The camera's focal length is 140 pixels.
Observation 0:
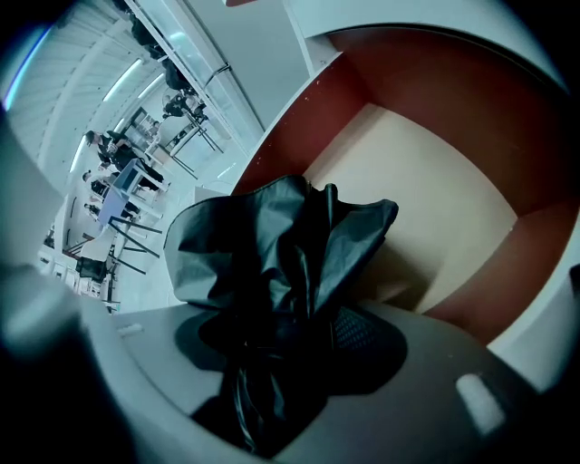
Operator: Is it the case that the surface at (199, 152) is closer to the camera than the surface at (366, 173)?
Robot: No.
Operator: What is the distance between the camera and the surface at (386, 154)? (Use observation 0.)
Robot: 15.2cm, roughly.
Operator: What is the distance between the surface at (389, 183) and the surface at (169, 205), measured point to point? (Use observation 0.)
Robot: About 227.7cm.
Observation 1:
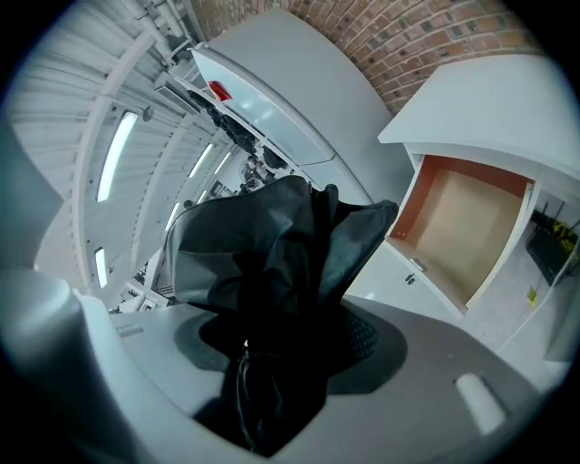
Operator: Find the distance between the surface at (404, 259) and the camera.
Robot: I'd say 26.0cm.
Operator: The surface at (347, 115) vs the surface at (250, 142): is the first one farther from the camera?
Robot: No.
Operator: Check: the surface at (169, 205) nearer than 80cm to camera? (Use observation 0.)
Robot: No.
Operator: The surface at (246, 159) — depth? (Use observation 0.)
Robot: I'd say 121.2cm.
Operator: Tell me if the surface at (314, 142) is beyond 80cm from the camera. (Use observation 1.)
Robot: No.
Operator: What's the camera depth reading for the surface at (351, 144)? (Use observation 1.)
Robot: That's 57.9cm.
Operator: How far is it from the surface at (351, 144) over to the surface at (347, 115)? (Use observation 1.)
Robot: It comes to 14.6cm.
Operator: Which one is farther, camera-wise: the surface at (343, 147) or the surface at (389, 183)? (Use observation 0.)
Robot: The surface at (343, 147).
